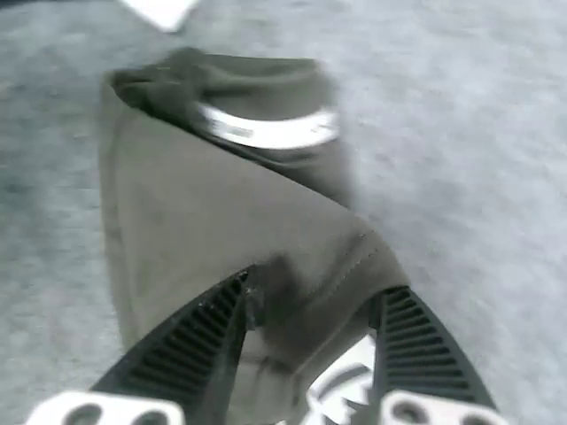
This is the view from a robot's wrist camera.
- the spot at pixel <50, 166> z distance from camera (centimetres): 16
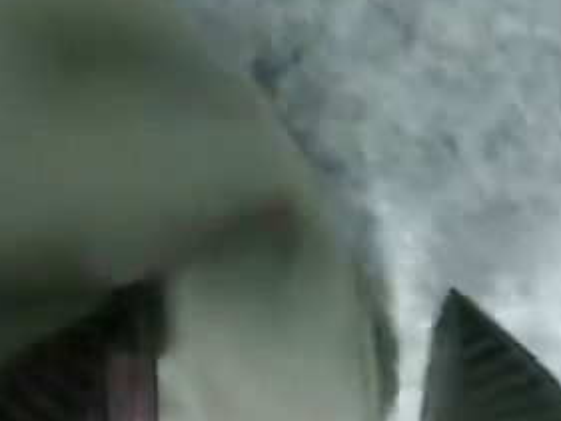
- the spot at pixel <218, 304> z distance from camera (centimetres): 12
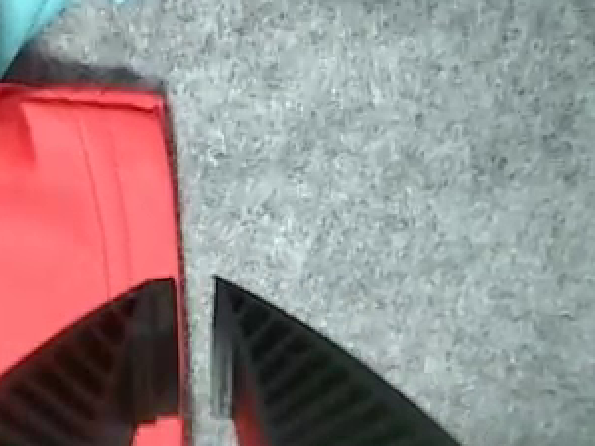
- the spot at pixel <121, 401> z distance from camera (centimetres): 11
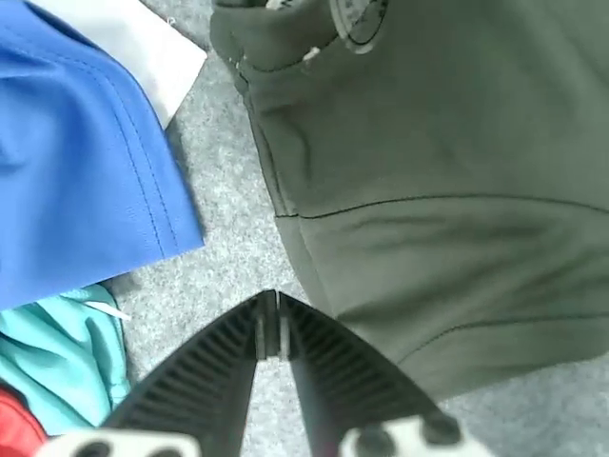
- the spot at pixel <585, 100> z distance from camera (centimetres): 15
